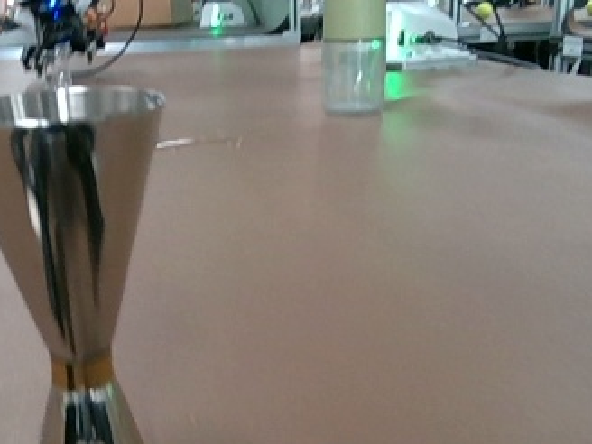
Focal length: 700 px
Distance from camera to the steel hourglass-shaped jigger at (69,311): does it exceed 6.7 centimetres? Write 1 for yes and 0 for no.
1
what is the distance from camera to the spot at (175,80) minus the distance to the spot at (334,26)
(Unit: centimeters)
37.8
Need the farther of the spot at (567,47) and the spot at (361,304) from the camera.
spot at (567,47)
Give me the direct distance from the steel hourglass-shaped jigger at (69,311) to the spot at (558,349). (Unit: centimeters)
20.9
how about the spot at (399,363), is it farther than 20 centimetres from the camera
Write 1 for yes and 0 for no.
1
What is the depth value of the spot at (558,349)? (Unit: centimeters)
28.6
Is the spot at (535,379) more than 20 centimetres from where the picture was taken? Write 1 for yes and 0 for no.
1
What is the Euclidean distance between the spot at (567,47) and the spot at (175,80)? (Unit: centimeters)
134.1
